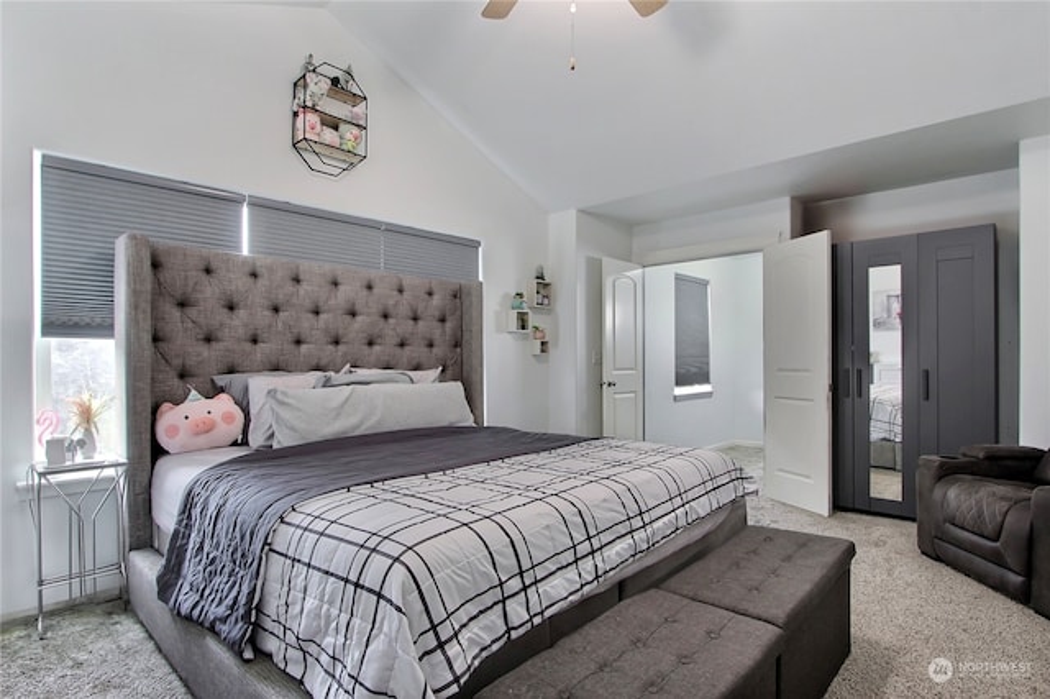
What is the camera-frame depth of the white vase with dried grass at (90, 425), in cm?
229.5
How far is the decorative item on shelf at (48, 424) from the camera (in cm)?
231.4
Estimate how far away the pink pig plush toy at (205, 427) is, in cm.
239.5
